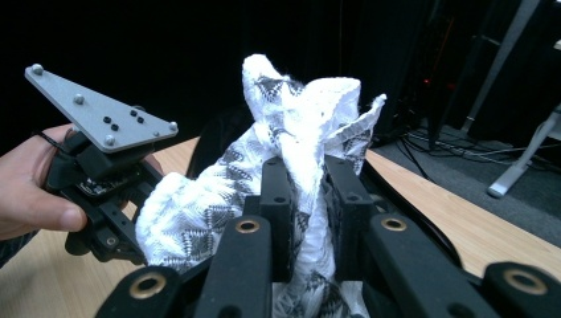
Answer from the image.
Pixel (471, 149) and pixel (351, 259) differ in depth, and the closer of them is pixel (351, 259).
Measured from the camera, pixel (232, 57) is 46.5 inches away.
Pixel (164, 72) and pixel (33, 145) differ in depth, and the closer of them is pixel (33, 145).
